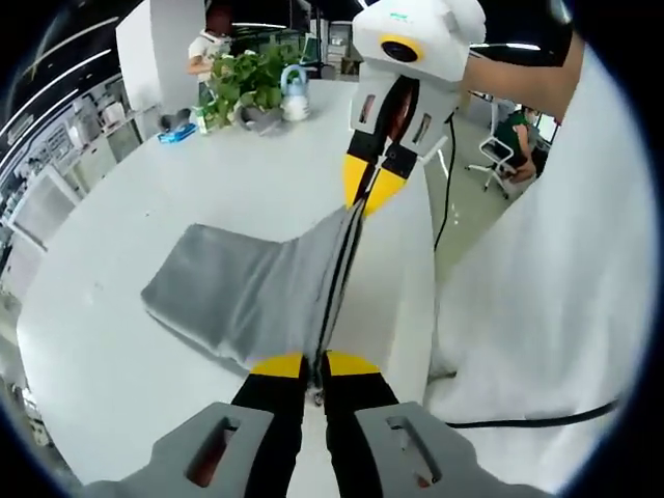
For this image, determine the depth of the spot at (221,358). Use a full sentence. The spot at (221,358) appears at a camera distance of 8.8 in.
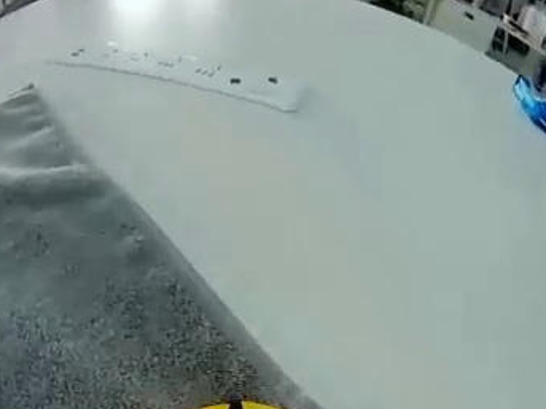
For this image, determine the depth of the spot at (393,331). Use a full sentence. The spot at (393,331) appears at a camera distance of 5.7 in.
